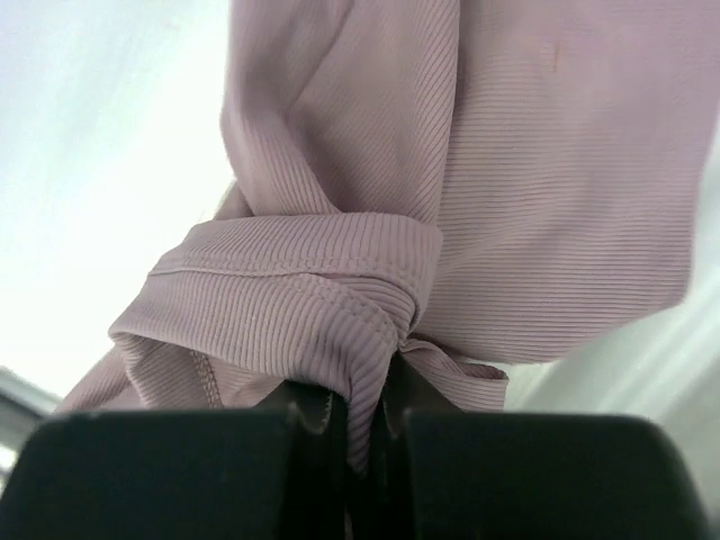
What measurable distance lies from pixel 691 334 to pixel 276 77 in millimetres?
179

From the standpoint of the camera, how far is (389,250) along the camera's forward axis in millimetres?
107

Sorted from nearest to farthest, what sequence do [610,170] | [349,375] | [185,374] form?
1. [349,375]
2. [185,374]
3. [610,170]

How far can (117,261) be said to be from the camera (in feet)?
0.579

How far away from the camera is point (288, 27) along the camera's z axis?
0.445 ft

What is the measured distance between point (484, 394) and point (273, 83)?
0.121m

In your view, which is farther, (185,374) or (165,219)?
(165,219)

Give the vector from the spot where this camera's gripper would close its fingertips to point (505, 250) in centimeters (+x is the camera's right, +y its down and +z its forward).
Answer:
(5.1, -2.8, 0.5)

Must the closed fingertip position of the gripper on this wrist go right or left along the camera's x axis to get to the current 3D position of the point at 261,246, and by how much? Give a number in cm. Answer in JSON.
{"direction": "left", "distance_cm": 2.4}

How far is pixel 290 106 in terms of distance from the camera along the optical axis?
14.4 cm

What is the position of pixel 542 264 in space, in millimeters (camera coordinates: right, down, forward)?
(63, -4, 155)

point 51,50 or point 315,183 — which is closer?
point 315,183

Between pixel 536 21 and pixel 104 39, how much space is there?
0.490ft

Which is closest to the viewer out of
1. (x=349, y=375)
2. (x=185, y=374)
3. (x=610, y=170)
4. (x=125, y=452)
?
(x=125, y=452)

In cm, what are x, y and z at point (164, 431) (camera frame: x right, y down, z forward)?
(-1.5, 1.2, 3.3)

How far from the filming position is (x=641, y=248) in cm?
15.4

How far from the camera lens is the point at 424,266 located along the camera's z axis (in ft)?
0.372

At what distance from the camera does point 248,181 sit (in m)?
0.135

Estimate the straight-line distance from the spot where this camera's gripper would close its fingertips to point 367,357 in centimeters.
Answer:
5.5

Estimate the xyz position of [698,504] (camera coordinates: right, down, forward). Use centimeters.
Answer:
(2.4, 1.6, 3.1)

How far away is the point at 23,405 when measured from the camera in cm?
19.8

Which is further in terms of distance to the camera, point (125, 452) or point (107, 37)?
point (107, 37)

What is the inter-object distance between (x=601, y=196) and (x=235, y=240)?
12.3 centimetres

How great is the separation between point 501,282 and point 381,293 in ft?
0.228

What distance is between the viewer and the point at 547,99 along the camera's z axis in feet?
0.477

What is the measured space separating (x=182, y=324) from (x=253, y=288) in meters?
0.020

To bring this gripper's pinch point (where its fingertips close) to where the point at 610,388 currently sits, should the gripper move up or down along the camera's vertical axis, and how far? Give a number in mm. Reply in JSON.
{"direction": "down", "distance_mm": 26}
